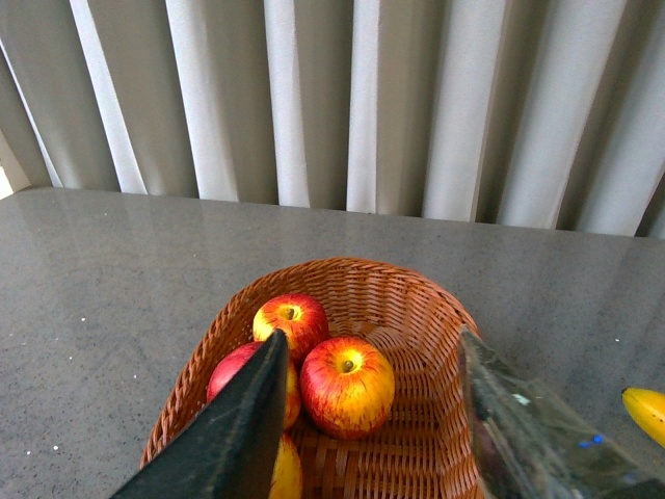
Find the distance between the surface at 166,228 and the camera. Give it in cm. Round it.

67 cm.

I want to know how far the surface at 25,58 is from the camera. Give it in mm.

650 mm.

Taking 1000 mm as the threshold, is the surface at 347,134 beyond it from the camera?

No.

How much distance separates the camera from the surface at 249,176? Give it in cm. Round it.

73 cm.

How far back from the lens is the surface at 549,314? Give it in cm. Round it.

49 cm.

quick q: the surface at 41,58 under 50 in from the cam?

Yes.

